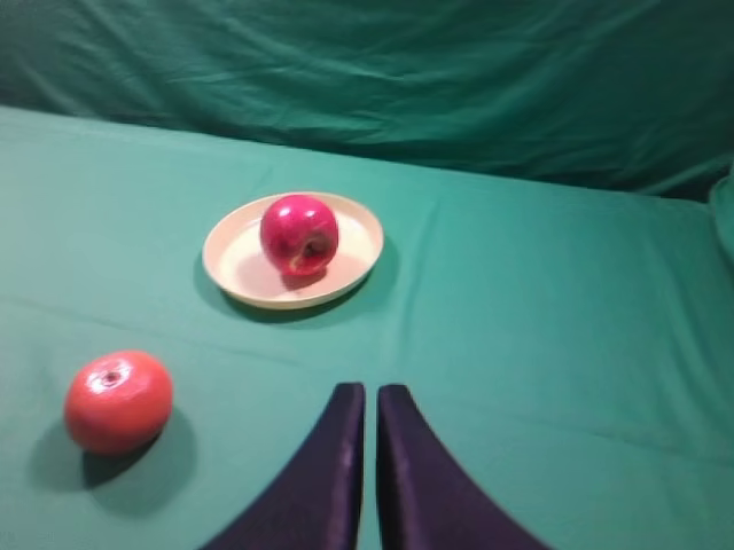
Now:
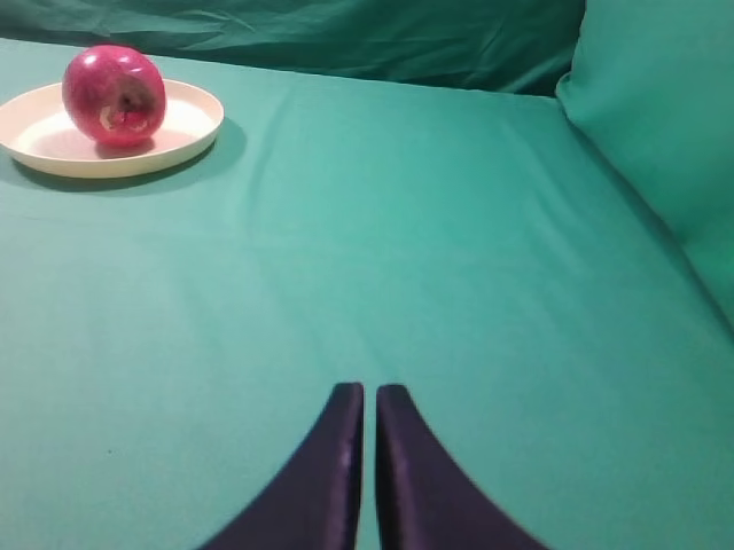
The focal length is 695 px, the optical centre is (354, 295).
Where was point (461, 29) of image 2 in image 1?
[611, 130]
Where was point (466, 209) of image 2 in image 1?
[598, 355]
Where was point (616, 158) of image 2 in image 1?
out of view
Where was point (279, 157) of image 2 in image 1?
[430, 286]
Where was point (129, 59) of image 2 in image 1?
[313, 213]
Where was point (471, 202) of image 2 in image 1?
[604, 347]
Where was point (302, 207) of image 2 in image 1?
[448, 348]
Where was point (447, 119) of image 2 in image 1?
[589, 237]
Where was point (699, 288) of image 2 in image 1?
out of view
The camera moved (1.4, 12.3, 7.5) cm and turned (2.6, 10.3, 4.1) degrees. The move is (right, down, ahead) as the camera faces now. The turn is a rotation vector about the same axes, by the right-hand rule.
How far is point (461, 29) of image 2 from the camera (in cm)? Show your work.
Same point in image 1: (611, 130)
Lens distortion: small
With the camera's turn undone = (611, 130) rotated by (-2.6, -10.3, -4.1) degrees = (464, 157)
Parallax in y = 157 − 29 = 128 px
Pixels from centre = 157 − 295 = -138 px
Depth = (focal length × move down − pixels from centre × move ahead) / parallax = (695 × 12.3 − (-138) × 7.5) / 128 = (8548.5 − (-1035)) / 128 = 9583.5 / 128 = 74.9 cm
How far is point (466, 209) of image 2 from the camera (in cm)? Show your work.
Same point in image 1: (598, 355)
Lens distortion: small
With the camera's turn undone = (598, 355) rotated by (-2.6, -10.3, -4.1) degrees = (470, 371)
Parallax in y = 371 − 209 = 162 px
Pixels from centre = 371 − 295 = 76 px
Depth = (focal length × move down − pixels from centre × move ahead) / parallax = (695 × 12.3 − 76 × 7.5) / 162 = (8548.5 − 570) / 162 = 7978.5 / 162 = 49.2 cm
